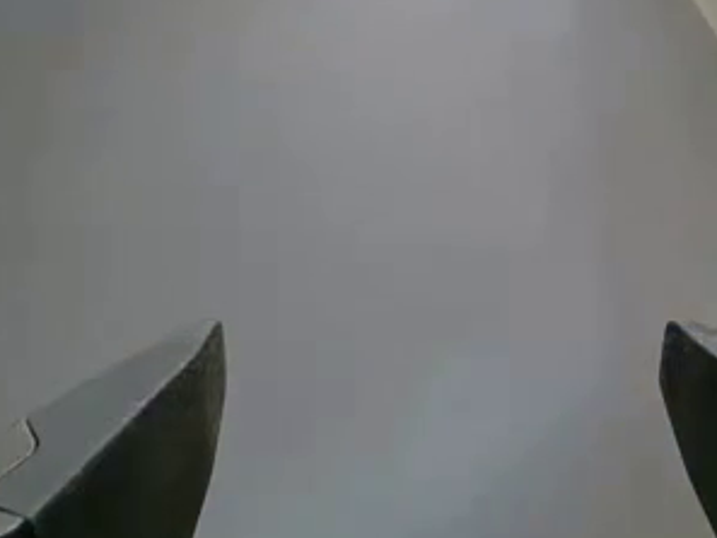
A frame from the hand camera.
How much distance lies between point <382, 278> and point <708, 126>, point to point? Measure in cm. Digits only.

12.9

Depth of point <592, 208> from the viewer? Measure in cm. Digits only.

27.5

Find the real distance, not the image one, between point <95, 319> and point <525, 375>. Measure in cm. Digits only.

15.2

How far off is point <95, 319> from whoever took this picture? Measure in cm. Digits only.

28.6

Let me know whether point <665, 211> is farther from the camera than 60 centimetres.

No

Tell me how far into the scene point <708, 126> sits, measured from the camera. Measure in cm. Digits only.

27.6

Where along the depth axis is point <382, 278>, counting from the camera? Measure in cm. Digits only.

27.8

Tell me how far into the scene point <167, 30> sits, measured from the camera. Measure in cm. Digits only.

30.8

